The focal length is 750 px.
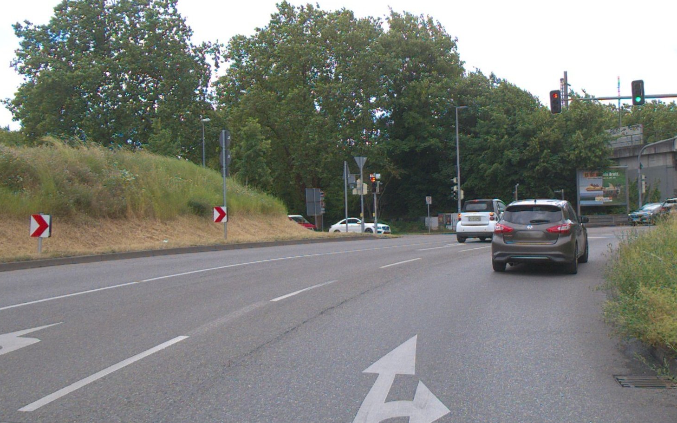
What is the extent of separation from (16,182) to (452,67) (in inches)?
1996

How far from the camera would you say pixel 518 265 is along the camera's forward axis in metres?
15.3

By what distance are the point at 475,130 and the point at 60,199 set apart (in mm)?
45653

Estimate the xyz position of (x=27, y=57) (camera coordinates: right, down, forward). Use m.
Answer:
(-20.70, -9.81, 51.21)

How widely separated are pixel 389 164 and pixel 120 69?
78.9ft

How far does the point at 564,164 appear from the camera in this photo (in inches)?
2256

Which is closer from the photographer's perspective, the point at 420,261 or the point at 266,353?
the point at 266,353

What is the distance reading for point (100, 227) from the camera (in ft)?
75.3

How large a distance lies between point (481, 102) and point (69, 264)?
1949 inches

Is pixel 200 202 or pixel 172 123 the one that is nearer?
pixel 200 202

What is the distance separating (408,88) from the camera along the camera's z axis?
213 feet

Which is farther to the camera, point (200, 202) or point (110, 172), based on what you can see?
point (200, 202)

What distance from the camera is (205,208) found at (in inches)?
1139

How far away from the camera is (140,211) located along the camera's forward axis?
25789mm

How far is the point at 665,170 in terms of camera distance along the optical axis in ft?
193

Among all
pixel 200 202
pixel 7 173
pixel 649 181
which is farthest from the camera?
pixel 649 181

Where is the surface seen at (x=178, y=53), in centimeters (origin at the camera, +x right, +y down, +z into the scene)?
(-1122, -1058, 5312)

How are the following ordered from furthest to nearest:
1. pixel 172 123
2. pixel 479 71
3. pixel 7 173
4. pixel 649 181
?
pixel 479 71 → pixel 649 181 → pixel 172 123 → pixel 7 173

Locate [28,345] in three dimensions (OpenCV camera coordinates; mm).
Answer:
(-3206, 1324, 7995)

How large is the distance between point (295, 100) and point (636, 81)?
33770 mm

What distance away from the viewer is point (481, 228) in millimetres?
27033

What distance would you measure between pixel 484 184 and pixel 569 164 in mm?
7766

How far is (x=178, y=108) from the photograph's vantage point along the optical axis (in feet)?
168
